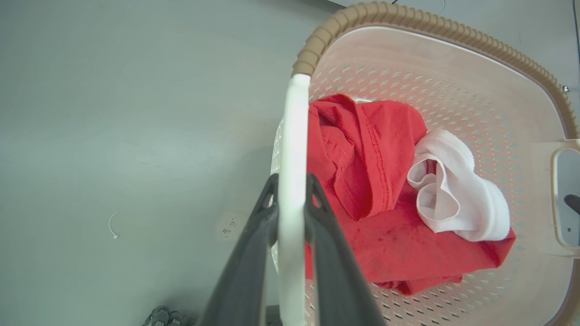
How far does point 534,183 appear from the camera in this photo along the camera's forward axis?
220 mm

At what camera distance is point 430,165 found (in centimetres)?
22.9
